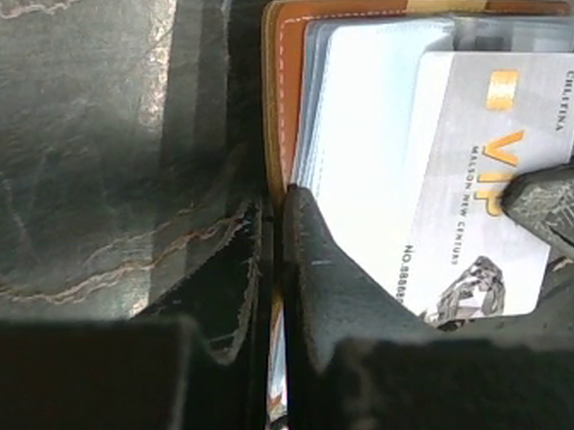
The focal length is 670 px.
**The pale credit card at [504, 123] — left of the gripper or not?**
No

